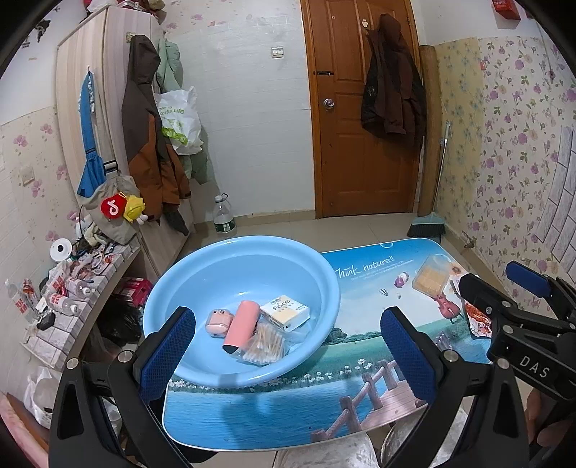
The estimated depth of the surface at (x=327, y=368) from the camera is twenty-six centimetres.
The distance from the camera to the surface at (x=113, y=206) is seventy-two centimetres.
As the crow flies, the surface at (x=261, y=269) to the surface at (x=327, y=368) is nineteen centimetres.
